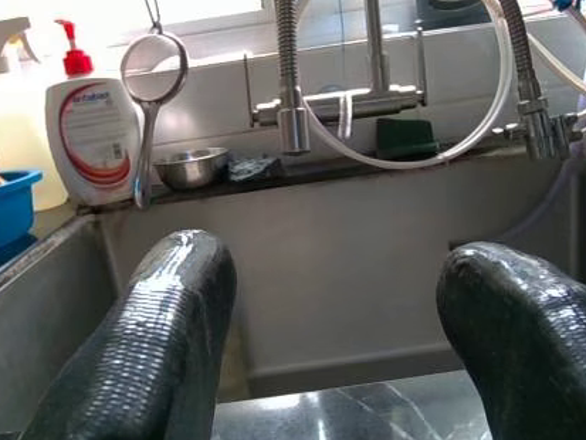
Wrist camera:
Query: Say the depth of the spot at pixel [253, 144]. I need it in millimeters.
Result: 630 millimeters
Query: Quick one: depth of the spot at pixel [572, 389], in millimeters?
Result: 63 millimeters
Query: For the spot at pixel [251, 102] and the spot at pixel [441, 436], whose distance to the camera is larger?
Result: The spot at pixel [251, 102]
Query: depth of the spot at pixel [287, 372]
I need it in millimeters.
Result: 636 millimeters
